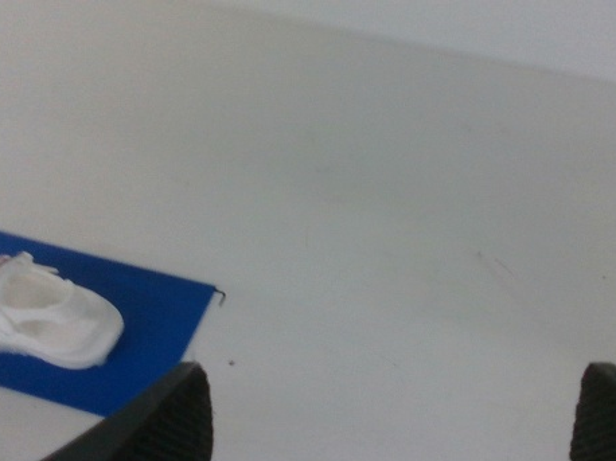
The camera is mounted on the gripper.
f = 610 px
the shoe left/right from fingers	left: 20.8 centimeters
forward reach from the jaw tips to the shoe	21.0 centimeters
